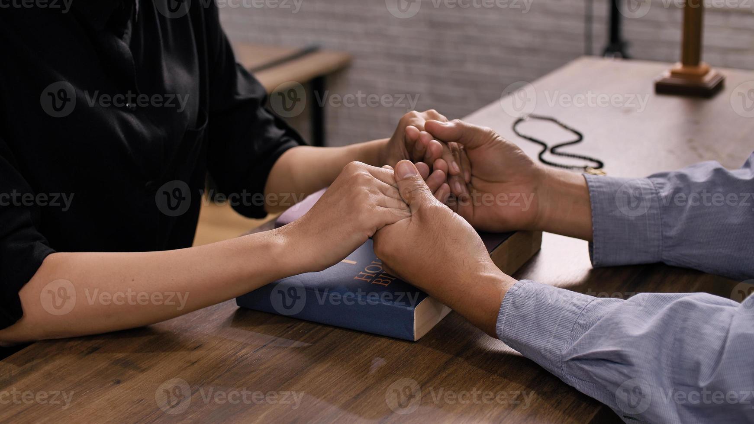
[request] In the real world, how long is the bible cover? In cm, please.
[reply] 24.4
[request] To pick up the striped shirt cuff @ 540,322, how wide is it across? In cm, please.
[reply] 7.9
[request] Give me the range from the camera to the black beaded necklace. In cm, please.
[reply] 123.8
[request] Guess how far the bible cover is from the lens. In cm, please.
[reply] 92.8
